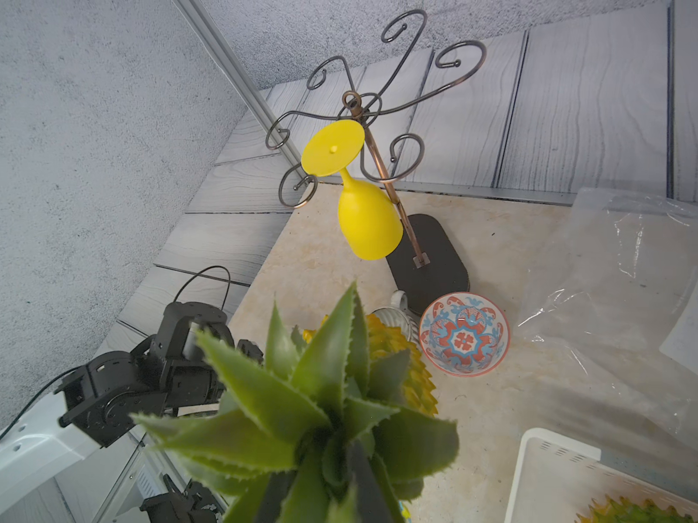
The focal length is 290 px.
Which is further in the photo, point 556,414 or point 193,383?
point 556,414

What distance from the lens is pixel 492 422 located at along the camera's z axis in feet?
1.358

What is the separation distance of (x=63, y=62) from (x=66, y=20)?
58mm

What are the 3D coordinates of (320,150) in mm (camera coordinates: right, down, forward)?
(-33, -113, 328)

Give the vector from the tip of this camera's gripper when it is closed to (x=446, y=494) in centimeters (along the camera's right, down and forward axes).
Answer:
(13.8, 24.0, 30.4)

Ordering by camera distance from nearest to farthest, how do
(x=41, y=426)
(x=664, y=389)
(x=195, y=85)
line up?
1. (x=41, y=426)
2. (x=664, y=389)
3. (x=195, y=85)

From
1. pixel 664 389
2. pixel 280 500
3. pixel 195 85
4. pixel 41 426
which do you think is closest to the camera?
pixel 280 500

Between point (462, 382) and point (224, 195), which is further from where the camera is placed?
point (224, 195)

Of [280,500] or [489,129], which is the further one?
[489,129]

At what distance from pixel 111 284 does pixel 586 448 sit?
2.515 ft

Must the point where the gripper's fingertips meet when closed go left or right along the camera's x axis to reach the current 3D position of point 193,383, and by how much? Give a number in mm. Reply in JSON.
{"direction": "left", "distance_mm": 177}

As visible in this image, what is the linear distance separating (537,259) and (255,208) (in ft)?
2.001

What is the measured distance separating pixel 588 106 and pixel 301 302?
1.821ft

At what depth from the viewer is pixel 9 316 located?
17.07 inches

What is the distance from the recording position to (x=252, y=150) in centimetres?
71.6

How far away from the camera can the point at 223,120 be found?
2.171 ft

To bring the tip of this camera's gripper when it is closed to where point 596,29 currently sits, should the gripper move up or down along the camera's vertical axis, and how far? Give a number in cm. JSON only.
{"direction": "up", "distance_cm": 31.0}

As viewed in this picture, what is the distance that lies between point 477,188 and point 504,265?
0.532ft

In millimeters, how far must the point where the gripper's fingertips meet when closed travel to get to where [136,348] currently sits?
320

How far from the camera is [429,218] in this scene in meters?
0.589

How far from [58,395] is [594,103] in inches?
28.27

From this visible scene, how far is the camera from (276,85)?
2.212ft

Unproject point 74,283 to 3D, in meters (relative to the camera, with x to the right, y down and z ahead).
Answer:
(-0.511, 0.037, 0.496)

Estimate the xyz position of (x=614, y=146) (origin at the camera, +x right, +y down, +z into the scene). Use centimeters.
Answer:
(36.8, -15.0, 45.8)

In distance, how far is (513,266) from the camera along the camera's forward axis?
0.497 meters

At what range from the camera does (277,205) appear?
2.625 feet

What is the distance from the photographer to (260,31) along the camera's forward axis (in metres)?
0.579
